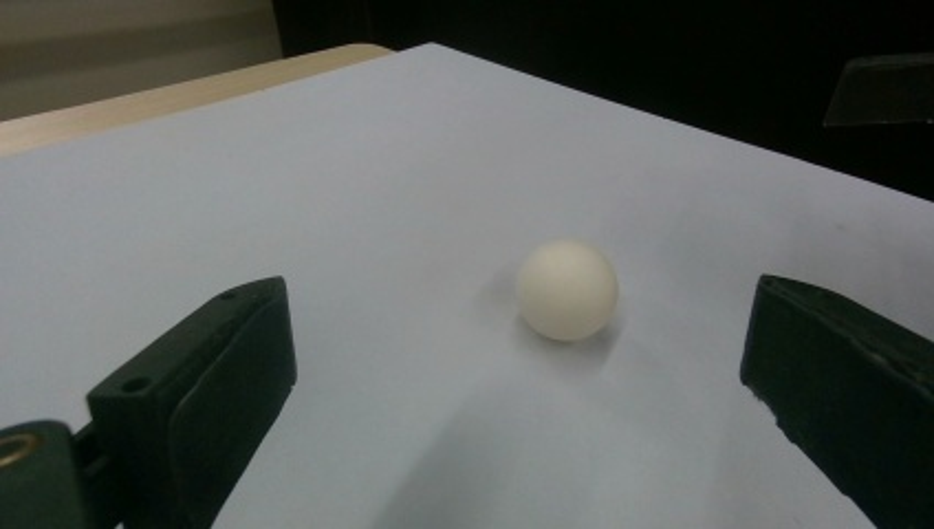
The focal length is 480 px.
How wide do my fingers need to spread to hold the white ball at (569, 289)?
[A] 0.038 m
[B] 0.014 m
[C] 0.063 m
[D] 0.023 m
A
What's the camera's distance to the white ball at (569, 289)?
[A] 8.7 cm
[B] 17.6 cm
B
